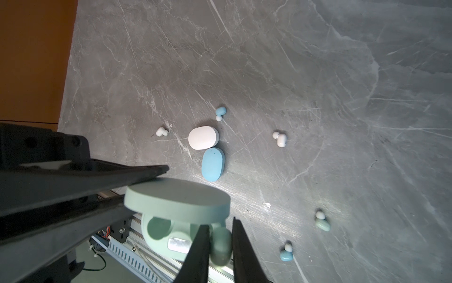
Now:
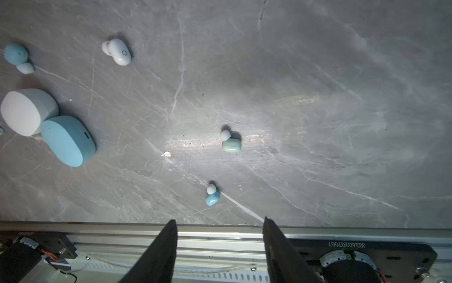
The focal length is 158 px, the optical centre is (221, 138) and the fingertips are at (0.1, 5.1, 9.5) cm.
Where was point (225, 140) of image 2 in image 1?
[321, 218]
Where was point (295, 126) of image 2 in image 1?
[372, 235]
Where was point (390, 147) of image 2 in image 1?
out of view
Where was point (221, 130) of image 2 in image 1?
[317, 210]
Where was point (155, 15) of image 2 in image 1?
[311, 134]
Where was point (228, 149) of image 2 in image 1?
[320, 225]
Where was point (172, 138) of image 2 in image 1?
[279, 197]
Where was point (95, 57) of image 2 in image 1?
[261, 133]
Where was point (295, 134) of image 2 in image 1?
[371, 241]
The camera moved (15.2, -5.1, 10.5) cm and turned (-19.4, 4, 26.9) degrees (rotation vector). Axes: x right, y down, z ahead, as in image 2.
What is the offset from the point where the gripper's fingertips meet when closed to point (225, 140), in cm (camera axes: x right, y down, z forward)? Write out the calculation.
In image 1: (321, 218)
Lens distortion: small
With the camera's turn undone = (321, 218) rotated by (19.4, -4, -26.9) degrees = (312, 114)
Disparity in x = 312 - 225 = 87 px
Pixels from centre = 312 - 221 = 91 px
Depth = (focal length * move right - pixels from centre * move ahead) / disparity = (158 * 15.2 - 91 * 10.5) / 87 = (2401.6 - 955.5) / 87 = 1446.1 / 87 = 16.6 cm
Right of the camera = (x - centre x) * depth / focal length = (225 - 221) * 16.6 / 158 = 0.4 cm
Down from the camera = (y - centre y) * depth / focal length = (140 - 138) * 16.6 / 158 = 0.2 cm
From the fingertips = (right, down, depth) - fingertips = (0.4, 0.2, 16.6) - (0.1, 5.1, 9.5) = (0.3, -4.9, 7.1) cm
Between the fingers? no
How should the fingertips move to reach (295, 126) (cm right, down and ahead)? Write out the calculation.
In image 1: (372, 235)
Lens distortion: small
With the camera's turn undone = (372, 235) rotated by (19.4, -4, -26.9) degrees = (356, 107)
Disparity in x = 356 - 295 = 61 px
Pixels from centre = 356 - 221 = 135 px
Depth = (focal length * move right - pixels from centre * move ahead) / disparity = (158 * 15.2 - 135 * 10.5) / 61 = (2401.6 - 1417.5) / 61 = 984.1 / 61 = 16.1 cm
Right of the camera = (x - centre x) * depth / focal length = (295 - 221) * 16.1 / 158 = 7.5 cm
Down from the camera = (y - centre y) * depth / focal length = (126 - 138) * 16.1 / 158 = -1.2 cm
From the fingertips = (right, down, depth) - fingertips = (7.5, -1.2, 16.1) - (0.1, 5.1, 9.5) = (7.4, -6.3, 6.6) cm
Between the fingers? no
